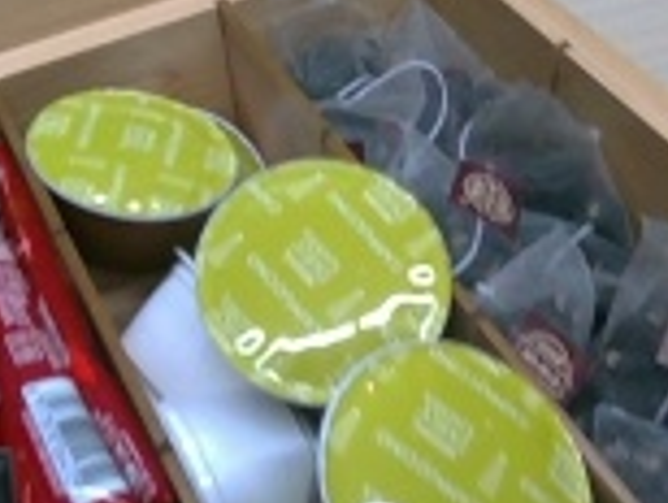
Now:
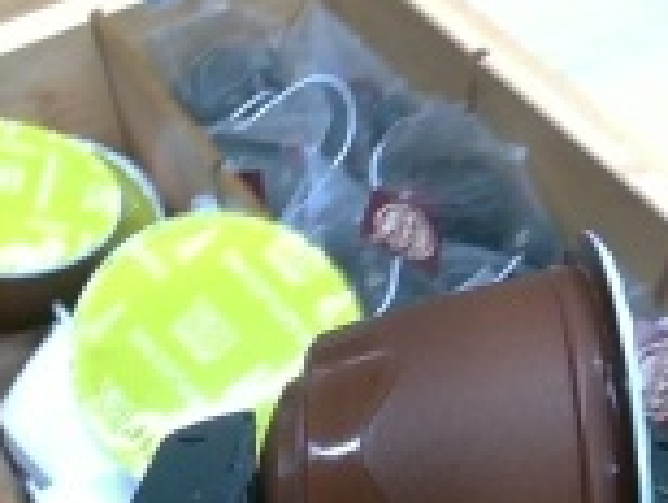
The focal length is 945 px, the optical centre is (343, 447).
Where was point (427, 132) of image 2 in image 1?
[511, 114]
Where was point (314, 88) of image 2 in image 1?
[412, 72]
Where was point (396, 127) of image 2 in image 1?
[485, 109]
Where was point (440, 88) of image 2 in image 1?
[525, 76]
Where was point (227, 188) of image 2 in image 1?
[333, 151]
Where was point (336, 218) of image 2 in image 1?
[427, 185]
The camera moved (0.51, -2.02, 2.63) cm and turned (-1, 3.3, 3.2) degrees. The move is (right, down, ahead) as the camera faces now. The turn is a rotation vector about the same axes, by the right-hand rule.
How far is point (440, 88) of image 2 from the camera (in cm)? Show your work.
Same point in image 1: (525, 76)
Lens distortion: small
With the camera's turn undone = (525, 76) rotated by (1, -3.3, -3.2) degrees = (449, 52)
Shift in y = 52 − 88 = -36 px
Pixels from centre = 52 − 447 = -395 px
Depth = (focal length × move down − pixels from centre × move ahead) ÷ shift = (945 × (-2.02) − (-395) × 2.63) ÷ (-36) = (-1908.9 − (-1038.85)) ÷ (-36) = -870.05 ÷ (-36) = 24.2 cm
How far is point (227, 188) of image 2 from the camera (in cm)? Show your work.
Same point in image 1: (333, 151)
Lens distortion: small
With the camera's turn undone = (333, 151) rotated by (1, -3.3, -3.2) degrees = (261, 134)
Shift in y = 134 − 188 = -54 px
Pixels from centre = 134 − 447 = -313 px
Depth = (focal length × move down − pixels from centre × move ahead) ÷ shift = (945 × (-2.02) − (-313) × 2.63) ÷ (-54) = (-1908.9 − (-823.19)) ÷ (-54) = -1085.71 ÷ (-54) = 20.1 cm
